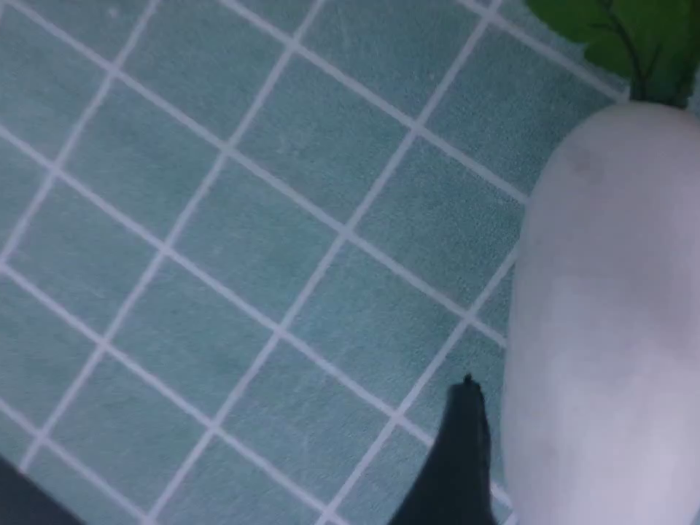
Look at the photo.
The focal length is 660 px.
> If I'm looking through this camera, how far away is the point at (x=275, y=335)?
about 8.6 inches
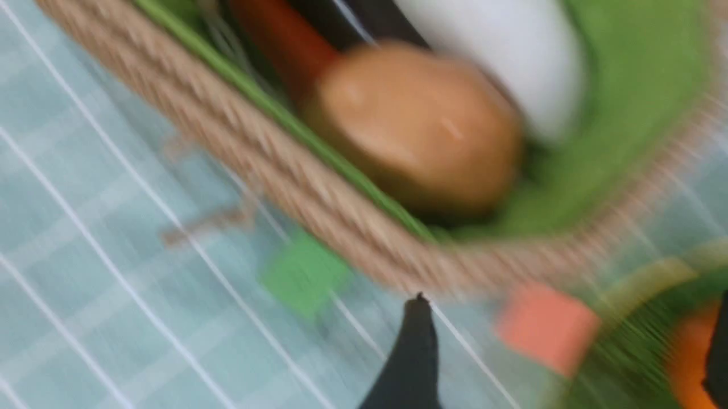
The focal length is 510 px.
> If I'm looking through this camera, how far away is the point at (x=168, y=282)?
about 10.8 inches
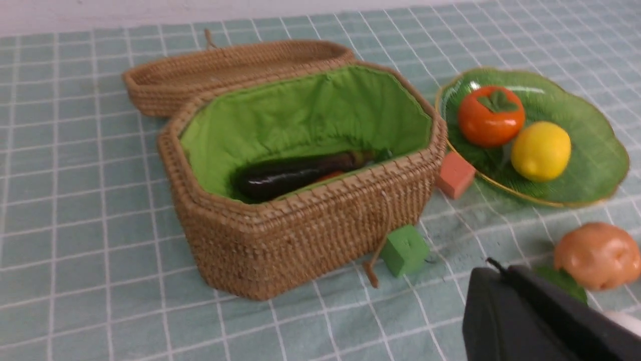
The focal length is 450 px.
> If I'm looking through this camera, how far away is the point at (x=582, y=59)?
about 30.6 inches
